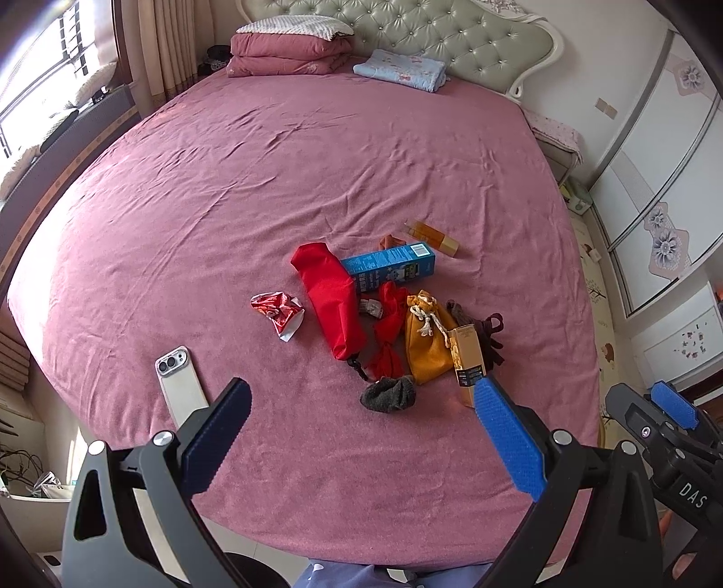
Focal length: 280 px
Before I do anything, I need to know how wide the red-and-white wrapper is. In centimetres, please. Reply in plain English.
=> My estimate is 5.3 centimeters.
How far is the red-and-white wrapper from where the picture was taken? In centimetres, please. Reply in plain English.
=> It's 42.5 centimeters away.
